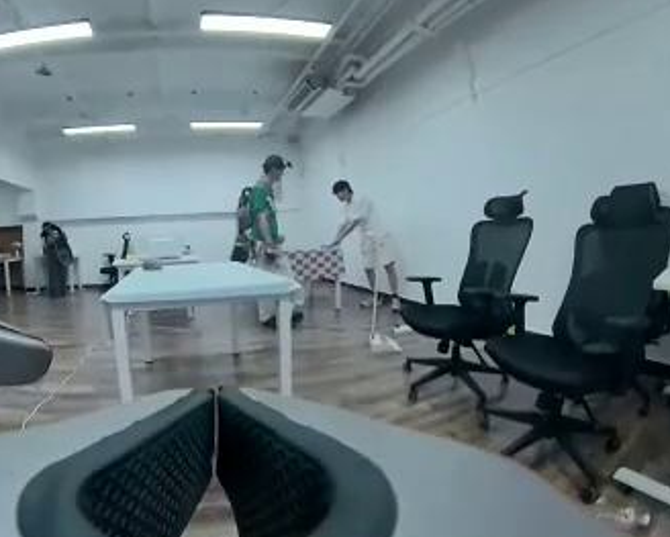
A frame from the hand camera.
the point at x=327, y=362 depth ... 2.30 metres
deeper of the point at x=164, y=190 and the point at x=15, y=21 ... the point at x=164, y=190
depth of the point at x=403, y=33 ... 2.52 metres
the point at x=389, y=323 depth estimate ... 3.21 metres
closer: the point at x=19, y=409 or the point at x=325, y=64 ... the point at x=19, y=409
